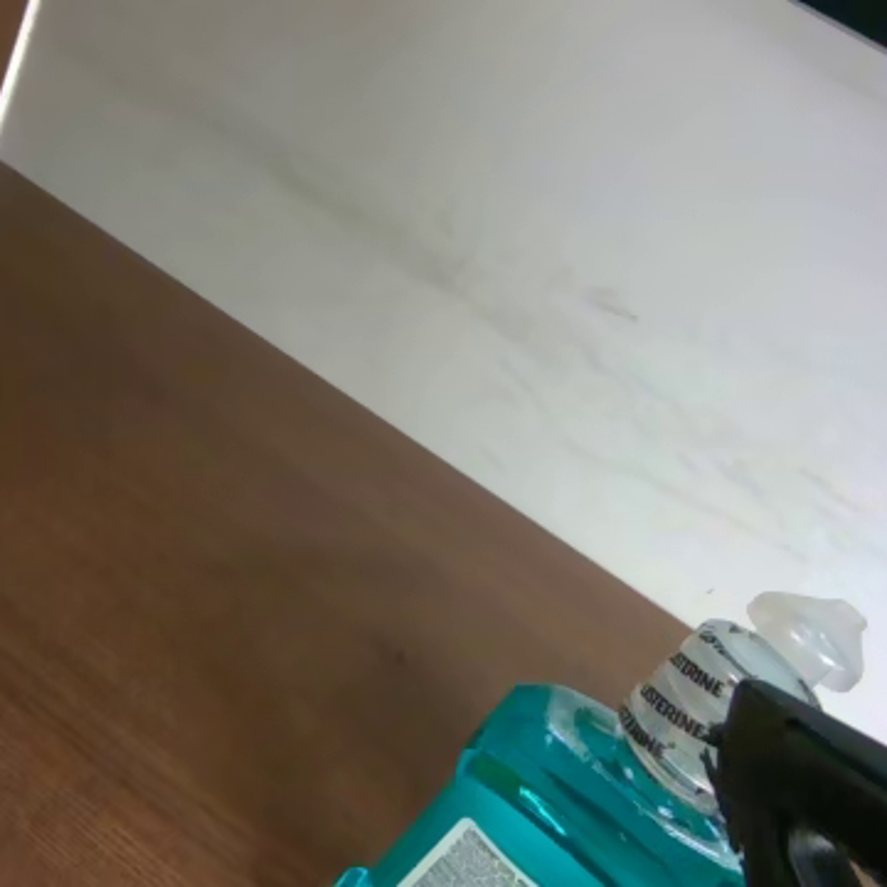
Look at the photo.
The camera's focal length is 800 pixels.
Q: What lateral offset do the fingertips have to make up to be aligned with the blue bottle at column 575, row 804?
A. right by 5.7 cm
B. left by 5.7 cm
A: A. right by 5.7 cm
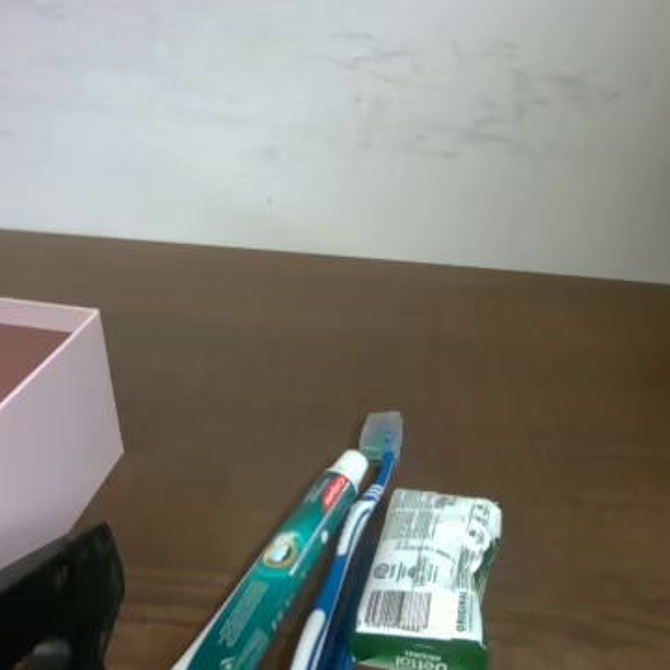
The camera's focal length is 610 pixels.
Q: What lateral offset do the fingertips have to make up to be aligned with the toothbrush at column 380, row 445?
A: Left by 1.8 cm.
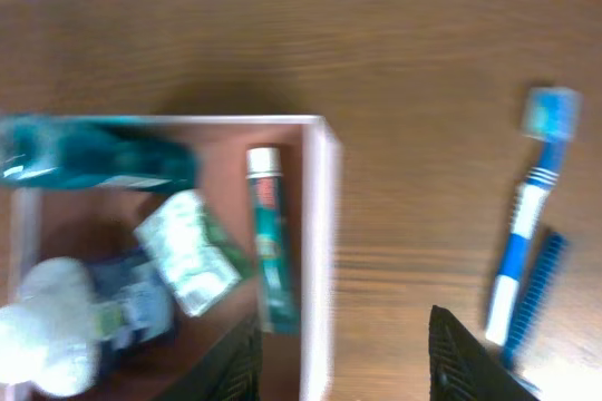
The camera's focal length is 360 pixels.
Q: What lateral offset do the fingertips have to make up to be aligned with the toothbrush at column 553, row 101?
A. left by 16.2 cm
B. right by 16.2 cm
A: B. right by 16.2 cm
